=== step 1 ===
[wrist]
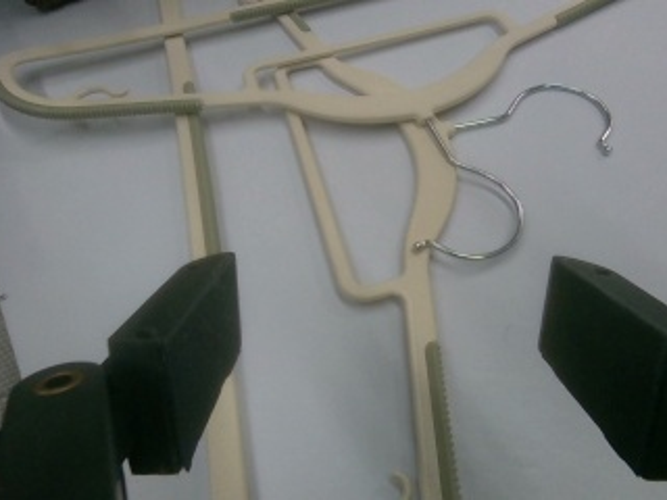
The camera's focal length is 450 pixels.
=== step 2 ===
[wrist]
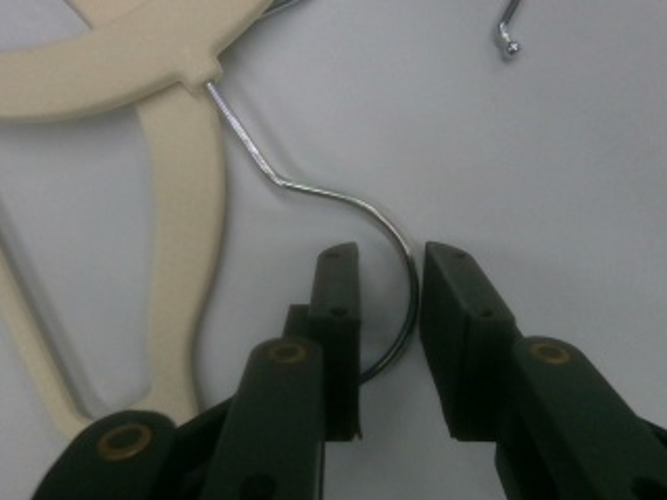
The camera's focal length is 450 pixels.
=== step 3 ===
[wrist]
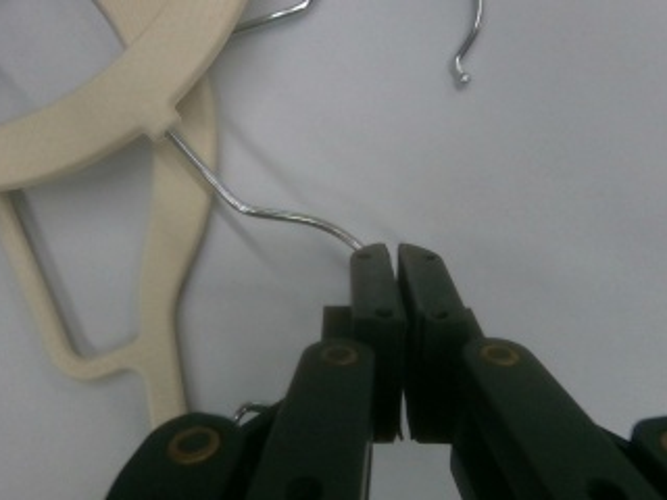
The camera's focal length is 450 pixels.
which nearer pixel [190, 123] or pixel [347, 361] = Pixel [347, 361]
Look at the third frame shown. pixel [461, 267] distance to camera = 133 mm
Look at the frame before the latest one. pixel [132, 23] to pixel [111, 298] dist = 68 mm
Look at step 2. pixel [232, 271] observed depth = 113 mm
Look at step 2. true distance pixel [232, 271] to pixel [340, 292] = 44 mm
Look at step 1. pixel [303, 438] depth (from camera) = 153 mm
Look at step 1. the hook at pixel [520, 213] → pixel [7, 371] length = 256 mm
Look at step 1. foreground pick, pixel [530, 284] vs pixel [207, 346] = Pixel [207, 346]
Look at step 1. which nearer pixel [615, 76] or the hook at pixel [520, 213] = The hook at pixel [520, 213]
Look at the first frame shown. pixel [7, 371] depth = 228 mm
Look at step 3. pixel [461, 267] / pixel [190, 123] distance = 88 mm
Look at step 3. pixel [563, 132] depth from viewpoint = 131 mm
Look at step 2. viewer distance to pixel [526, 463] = 62 mm
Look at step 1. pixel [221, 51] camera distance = 269 mm
